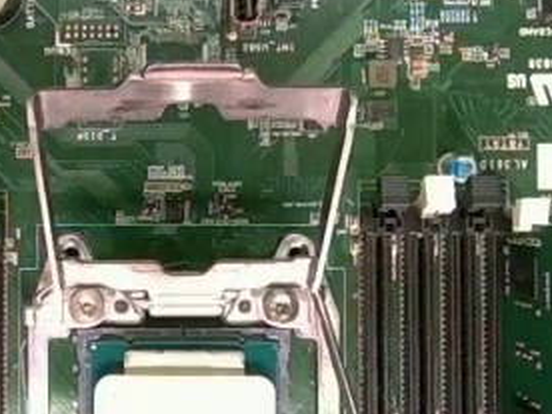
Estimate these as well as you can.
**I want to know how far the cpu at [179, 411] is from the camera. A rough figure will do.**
Approximately 19 centimeters.

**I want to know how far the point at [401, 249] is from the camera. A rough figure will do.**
Approximately 20 centimeters.

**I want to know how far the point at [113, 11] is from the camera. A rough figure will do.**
Approximately 19 centimeters.

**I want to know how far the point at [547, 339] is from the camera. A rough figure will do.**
Approximately 18 centimeters.

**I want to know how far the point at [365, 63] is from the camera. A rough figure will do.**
Approximately 20 centimeters.

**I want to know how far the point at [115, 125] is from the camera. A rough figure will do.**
Approximately 19 centimeters.

